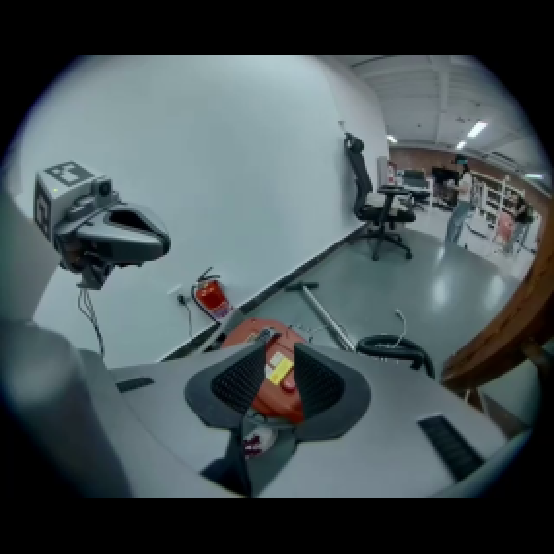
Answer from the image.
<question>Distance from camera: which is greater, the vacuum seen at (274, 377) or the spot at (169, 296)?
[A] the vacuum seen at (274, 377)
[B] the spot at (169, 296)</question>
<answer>B</answer>
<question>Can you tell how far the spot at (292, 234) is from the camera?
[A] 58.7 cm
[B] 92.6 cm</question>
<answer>B</answer>
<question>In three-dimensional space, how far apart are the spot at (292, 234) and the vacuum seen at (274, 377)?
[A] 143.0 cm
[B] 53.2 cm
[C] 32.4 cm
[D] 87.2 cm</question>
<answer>D</answer>
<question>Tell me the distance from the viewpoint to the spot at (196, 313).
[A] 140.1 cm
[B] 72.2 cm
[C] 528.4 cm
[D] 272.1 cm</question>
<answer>B</answer>
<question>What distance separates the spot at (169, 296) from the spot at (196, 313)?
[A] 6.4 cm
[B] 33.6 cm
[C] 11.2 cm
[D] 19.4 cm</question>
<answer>D</answer>
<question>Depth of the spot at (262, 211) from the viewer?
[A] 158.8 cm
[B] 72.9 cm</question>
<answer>B</answer>
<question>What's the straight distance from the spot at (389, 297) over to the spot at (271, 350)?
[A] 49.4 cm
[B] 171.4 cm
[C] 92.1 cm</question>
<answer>C</answer>
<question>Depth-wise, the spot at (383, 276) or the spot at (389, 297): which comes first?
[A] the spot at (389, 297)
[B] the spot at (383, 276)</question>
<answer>A</answer>
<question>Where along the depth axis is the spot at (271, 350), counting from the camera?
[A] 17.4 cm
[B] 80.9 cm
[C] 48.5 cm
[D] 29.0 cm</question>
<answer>D</answer>
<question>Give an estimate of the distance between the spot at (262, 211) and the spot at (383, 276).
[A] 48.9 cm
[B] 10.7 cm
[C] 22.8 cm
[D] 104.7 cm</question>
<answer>D</answer>
